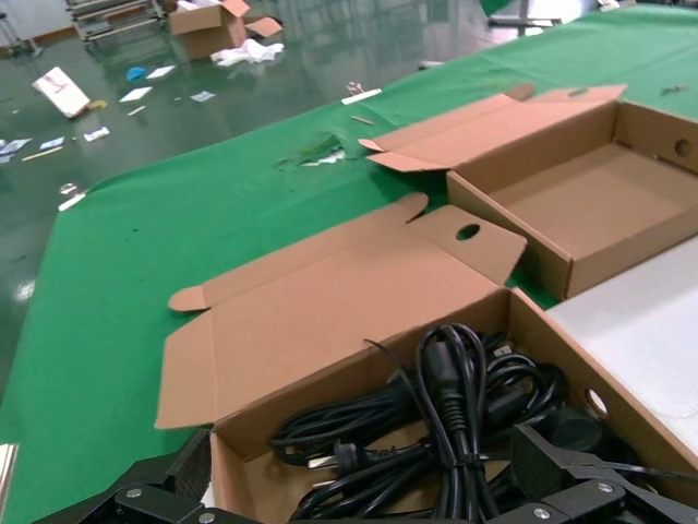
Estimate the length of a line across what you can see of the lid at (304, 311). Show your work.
True size ~ 32.5 cm
Endpoints: (163, 371), (502, 228)
Size in the image = sqrt((502 - 163)**2 + (371 - 228)**2) = 368 px
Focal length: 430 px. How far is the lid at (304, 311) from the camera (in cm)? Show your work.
Distance from the camera = focal length * true size / size in the image = 430 * 32.5 / 368 = 38.0 cm
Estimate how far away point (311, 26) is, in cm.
427.7
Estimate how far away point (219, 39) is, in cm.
399.8
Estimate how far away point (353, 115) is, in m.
0.75
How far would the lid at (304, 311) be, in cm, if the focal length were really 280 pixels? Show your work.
Distance from the camera = focal length * true size / size in the image = 280 * 32.5 / 368 = 24.7 cm
